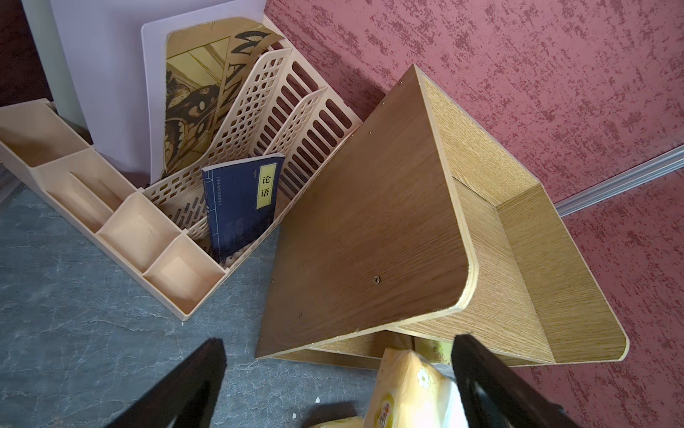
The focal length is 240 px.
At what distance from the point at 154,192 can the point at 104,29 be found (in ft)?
0.664

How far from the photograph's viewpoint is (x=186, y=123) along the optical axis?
0.344 m

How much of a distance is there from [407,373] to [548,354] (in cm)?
21.4

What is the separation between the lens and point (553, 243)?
37.2 centimetres

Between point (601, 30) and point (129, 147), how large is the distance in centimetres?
78.5

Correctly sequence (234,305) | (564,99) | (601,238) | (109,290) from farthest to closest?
1. (601,238)
2. (564,99)
3. (234,305)
4. (109,290)

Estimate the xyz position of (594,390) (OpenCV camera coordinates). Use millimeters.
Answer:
(636, 415, 597)

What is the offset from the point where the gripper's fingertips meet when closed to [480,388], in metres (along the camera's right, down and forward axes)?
(0.047, 0.005, -0.016)

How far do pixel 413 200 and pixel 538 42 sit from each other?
465 millimetres

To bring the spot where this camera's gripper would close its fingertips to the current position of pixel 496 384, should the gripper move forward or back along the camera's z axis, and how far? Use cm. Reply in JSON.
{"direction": "back", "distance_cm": 2.4}

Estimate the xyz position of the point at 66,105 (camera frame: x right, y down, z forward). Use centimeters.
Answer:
(-36.0, -13.2, 31.5)

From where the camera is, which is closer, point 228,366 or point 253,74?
point 253,74

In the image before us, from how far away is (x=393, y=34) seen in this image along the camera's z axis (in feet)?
1.442

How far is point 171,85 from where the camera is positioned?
0.271 metres

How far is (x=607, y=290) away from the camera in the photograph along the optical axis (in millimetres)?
636

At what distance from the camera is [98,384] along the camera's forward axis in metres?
0.302

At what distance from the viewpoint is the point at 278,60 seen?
38.9 cm

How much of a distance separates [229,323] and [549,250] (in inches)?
20.87

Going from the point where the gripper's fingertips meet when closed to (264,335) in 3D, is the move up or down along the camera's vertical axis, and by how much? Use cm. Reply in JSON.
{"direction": "down", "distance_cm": 14.4}

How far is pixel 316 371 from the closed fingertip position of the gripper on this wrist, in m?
0.432

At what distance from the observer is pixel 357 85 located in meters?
0.514

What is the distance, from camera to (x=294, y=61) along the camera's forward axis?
1.349 ft

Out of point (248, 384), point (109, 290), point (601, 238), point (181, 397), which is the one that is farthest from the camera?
point (601, 238)

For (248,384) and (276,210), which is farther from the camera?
(276,210)

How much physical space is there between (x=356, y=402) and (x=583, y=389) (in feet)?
2.007

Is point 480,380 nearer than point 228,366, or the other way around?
point 480,380

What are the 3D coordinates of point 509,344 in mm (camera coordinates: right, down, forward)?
(199, 144, 280)
